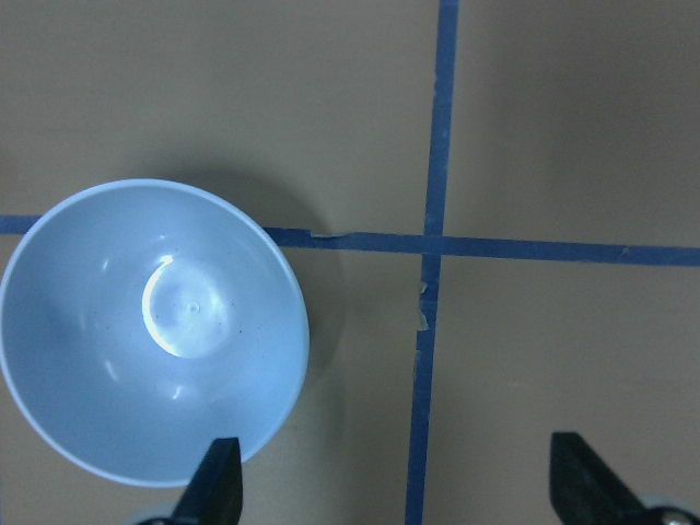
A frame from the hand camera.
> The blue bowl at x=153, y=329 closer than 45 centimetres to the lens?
Yes.
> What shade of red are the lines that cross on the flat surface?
They're blue, not red
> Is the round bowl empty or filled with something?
It is empty
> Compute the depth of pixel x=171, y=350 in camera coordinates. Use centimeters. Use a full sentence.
The z-distance from the camera to pixel x=171, y=350 is 25.1 centimetres.
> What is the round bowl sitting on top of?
The bowl is sitting on a flat surface, over part of a strip of tape.
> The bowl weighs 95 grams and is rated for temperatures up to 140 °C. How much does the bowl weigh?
The bowl weighs 95 grams.
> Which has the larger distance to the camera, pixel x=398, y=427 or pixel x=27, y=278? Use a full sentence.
Depth comparison of pixel x=398, y=427 and pixel x=27, y=278: the farther is pixel x=398, y=427.
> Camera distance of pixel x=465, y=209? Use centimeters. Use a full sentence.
Seen from the camera, pixel x=465, y=209 lies at a depth of 24.3 centimetres.
